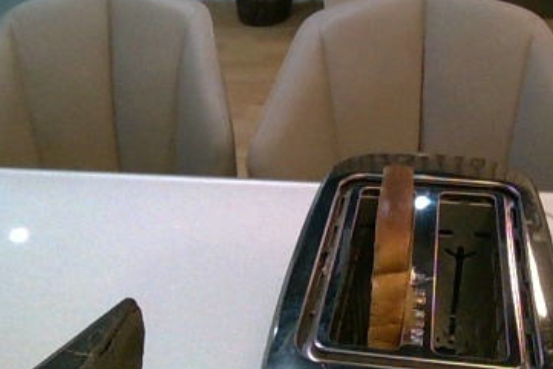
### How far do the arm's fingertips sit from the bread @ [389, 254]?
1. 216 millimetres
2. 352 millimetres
1

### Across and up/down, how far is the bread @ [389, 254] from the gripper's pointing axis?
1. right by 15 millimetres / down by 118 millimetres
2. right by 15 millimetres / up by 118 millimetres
1

